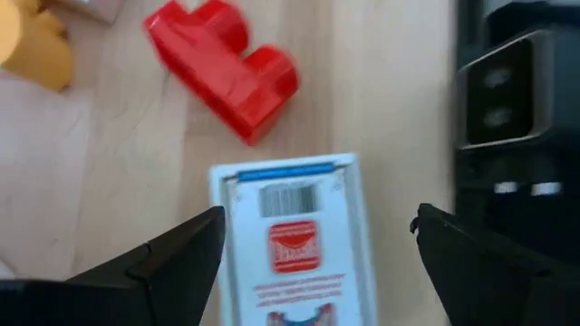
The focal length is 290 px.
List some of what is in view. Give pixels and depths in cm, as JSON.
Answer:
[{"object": "red block", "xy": [226, 68], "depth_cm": 11.8}]

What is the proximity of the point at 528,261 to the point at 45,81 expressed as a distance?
7.33 inches

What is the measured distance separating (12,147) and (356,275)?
17.1 centimetres

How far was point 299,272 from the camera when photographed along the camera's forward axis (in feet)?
0.415

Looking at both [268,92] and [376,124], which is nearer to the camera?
[268,92]

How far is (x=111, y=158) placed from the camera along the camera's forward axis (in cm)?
14.1

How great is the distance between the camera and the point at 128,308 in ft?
0.177

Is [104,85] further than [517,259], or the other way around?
[104,85]

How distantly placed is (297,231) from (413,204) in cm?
6.7

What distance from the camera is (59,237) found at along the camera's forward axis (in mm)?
136

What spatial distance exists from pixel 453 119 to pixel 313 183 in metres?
0.090

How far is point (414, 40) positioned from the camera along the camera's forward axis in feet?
0.529

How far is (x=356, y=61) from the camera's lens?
0.515ft

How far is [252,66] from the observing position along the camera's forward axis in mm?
123

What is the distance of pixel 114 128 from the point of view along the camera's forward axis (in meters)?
0.142

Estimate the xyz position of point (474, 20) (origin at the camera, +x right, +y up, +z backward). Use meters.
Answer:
(0.103, 0.082, -0.164)

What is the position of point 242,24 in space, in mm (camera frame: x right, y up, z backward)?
(-22, 63, -131)

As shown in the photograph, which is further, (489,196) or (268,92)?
(489,196)
